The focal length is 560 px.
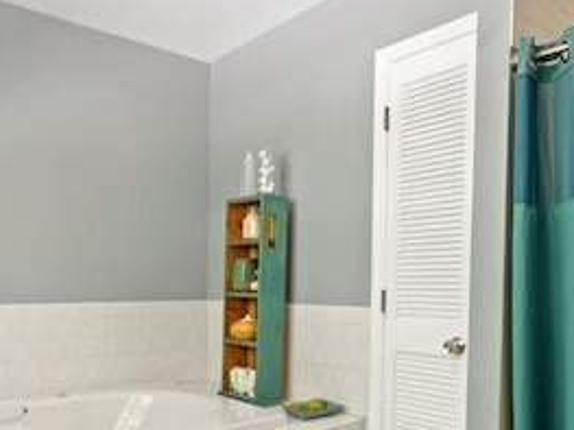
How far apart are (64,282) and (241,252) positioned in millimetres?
931

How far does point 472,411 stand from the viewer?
1.84 m

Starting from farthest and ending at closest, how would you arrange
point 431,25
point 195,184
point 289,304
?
point 195,184 → point 289,304 → point 431,25

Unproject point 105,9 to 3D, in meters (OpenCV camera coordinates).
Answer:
(-0.90, -0.99, 3.03)

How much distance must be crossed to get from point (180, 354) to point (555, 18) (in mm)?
2521

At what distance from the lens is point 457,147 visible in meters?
2.13

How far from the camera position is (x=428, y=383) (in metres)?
2.09

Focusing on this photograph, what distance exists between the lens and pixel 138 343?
3126 millimetres

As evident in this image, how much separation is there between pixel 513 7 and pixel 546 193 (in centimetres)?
62

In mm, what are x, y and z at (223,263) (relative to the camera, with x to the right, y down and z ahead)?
(-358, 301, 3223)

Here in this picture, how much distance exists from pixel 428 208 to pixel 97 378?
1977 millimetres

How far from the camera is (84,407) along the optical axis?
270cm

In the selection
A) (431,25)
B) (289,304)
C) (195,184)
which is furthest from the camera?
(195,184)

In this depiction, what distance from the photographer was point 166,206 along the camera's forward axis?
3367mm

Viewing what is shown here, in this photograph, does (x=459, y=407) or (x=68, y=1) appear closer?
(x=459, y=407)

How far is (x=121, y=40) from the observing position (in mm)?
3317

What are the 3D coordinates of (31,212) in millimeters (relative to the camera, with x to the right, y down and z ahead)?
(-1270, 17, 2878)

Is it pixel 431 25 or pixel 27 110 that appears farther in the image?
pixel 27 110

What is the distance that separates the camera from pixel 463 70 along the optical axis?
215cm

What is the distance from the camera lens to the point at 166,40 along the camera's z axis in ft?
11.1

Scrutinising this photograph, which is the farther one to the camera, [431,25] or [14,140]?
[14,140]

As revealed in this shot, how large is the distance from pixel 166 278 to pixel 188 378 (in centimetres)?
62

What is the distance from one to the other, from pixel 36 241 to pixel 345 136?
1628mm
